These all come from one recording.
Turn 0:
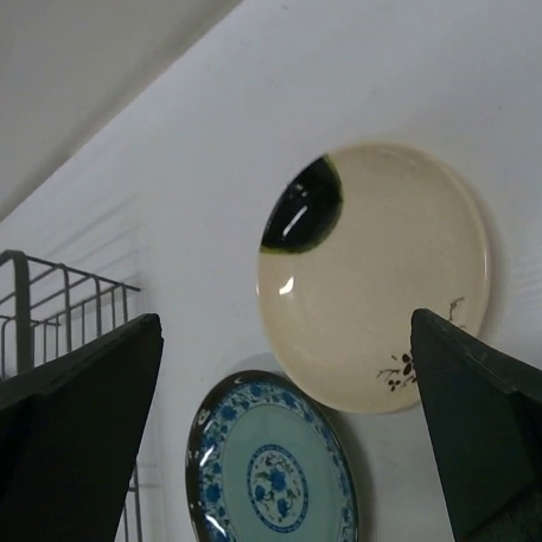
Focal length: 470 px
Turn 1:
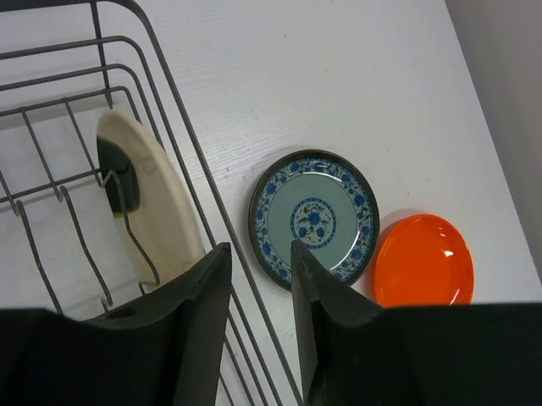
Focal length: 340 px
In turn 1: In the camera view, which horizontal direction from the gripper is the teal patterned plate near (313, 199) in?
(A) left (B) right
(B) right

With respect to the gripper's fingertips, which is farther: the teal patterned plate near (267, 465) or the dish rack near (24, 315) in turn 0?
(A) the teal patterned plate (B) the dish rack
(B) the dish rack

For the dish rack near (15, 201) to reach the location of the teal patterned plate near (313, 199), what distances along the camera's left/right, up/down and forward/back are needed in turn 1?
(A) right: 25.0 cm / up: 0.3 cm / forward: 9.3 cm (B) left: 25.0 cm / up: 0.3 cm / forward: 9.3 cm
(A) right: 25.0 cm / up: 0.3 cm / forward: 9.3 cm

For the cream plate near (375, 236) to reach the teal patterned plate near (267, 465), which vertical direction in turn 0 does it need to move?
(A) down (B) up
(A) down

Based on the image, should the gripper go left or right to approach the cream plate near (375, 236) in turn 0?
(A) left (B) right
(B) right

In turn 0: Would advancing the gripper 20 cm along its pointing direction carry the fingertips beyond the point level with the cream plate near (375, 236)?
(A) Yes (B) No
(A) Yes

